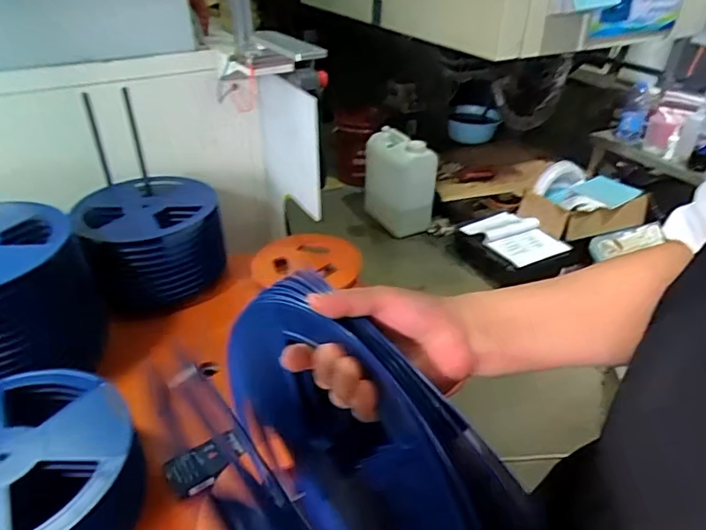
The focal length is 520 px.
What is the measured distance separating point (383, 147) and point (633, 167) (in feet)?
4.224

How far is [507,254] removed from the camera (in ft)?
6.334

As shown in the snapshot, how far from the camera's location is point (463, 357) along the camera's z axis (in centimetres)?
35.7

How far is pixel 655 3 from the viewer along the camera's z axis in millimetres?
1851

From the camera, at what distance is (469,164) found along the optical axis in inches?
92.70

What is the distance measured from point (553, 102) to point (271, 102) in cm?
132.6

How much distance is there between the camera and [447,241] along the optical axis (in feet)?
7.254

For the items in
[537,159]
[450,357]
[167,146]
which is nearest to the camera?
[450,357]

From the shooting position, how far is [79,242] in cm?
98.9

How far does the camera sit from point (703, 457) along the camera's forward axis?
0.718ft

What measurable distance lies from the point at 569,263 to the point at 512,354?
1.743 metres

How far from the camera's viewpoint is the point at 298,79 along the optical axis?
114.8 cm

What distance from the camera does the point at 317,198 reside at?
126.7 centimetres

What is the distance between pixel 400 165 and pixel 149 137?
1030 mm

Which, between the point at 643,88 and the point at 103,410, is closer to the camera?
the point at 103,410

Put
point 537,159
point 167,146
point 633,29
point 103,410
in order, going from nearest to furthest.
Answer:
point 103,410 → point 167,146 → point 633,29 → point 537,159

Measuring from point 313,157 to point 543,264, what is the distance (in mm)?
1048

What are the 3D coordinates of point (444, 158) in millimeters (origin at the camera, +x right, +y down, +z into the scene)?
(408, -475, 2312)

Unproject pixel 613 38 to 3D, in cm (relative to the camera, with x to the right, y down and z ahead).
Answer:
(96.3, -83.6, 191.0)

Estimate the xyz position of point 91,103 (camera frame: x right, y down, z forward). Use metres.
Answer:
(-0.580, -0.357, 1.147)

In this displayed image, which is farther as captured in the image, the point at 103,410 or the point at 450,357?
the point at 103,410

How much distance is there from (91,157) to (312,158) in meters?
0.501

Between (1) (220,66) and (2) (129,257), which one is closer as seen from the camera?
(2) (129,257)
